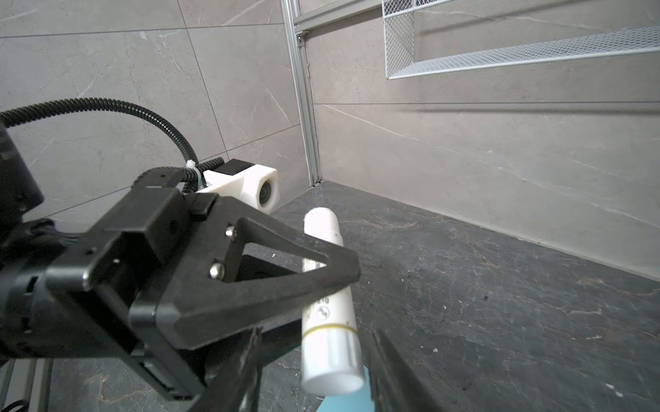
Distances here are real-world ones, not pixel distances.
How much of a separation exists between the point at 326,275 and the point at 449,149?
50.7 centimetres

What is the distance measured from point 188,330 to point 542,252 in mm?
551

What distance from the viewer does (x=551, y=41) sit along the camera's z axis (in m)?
0.325

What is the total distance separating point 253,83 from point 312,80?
182mm

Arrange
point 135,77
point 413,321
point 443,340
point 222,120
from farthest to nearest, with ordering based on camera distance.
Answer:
point 222,120 → point 135,77 → point 413,321 → point 443,340

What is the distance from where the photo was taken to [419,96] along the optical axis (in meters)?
0.501

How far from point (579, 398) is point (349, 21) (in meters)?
0.702

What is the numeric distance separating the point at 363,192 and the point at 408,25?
1.242ft

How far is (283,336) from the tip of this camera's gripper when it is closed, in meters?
0.031

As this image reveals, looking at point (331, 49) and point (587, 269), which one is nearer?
point (587, 269)

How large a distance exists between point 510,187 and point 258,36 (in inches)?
26.41

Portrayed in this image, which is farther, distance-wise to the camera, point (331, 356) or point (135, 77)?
point (135, 77)

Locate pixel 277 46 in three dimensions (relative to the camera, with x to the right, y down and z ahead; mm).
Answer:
(-106, -421, 648)

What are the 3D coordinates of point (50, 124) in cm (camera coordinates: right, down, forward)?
(-46.3, -13.5, 40.3)

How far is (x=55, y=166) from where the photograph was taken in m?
0.419

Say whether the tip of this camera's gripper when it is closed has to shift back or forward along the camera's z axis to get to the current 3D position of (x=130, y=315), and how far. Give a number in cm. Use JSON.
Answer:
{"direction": "back", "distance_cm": 1.9}

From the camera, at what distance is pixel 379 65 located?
0.536m

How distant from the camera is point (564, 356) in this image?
0.277 m

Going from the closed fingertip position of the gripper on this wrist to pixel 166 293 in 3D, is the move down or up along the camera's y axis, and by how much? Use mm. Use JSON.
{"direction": "up", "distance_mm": 22}

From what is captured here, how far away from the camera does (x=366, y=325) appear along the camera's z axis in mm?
346

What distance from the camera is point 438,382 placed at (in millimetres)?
274

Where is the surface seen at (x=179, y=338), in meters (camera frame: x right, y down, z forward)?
(-0.046, 0.042, 0.079)

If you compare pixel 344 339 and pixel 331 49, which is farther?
pixel 331 49

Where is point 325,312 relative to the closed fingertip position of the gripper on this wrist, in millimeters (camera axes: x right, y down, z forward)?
(5, -8, 4)

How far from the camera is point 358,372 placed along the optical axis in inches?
3.39

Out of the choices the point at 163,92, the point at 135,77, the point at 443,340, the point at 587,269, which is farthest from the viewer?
the point at 163,92

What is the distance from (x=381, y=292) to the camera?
1.274 ft
